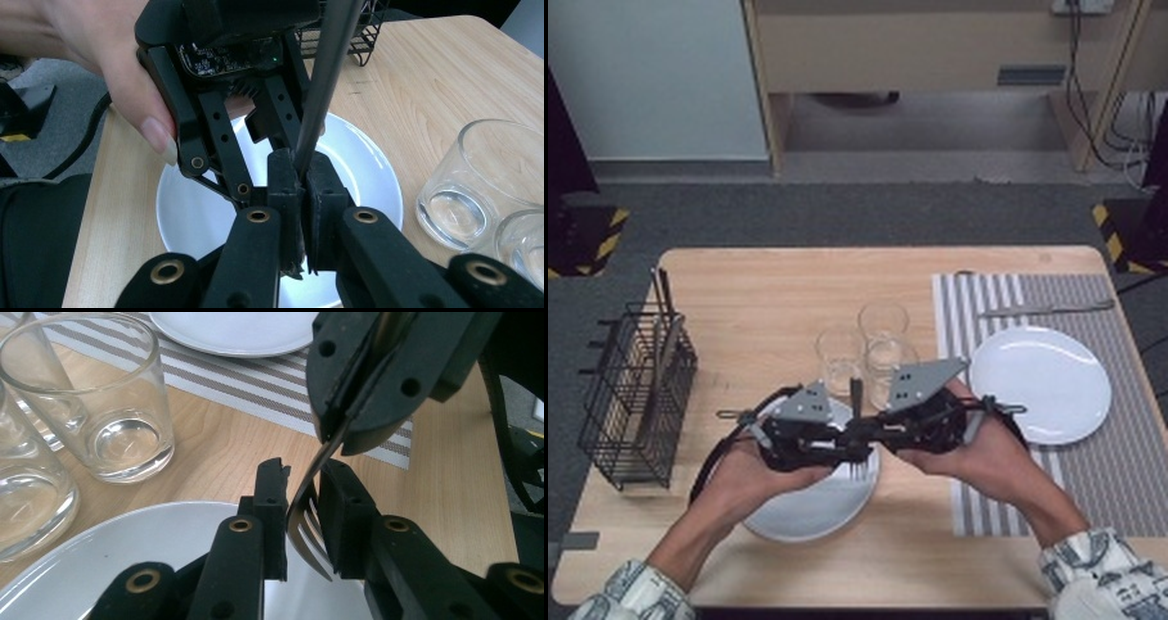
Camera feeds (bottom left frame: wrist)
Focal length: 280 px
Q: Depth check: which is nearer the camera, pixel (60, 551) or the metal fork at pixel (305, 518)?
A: the metal fork at pixel (305, 518)
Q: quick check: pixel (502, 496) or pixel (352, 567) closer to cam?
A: pixel (352, 567)
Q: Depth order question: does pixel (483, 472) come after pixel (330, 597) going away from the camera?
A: yes
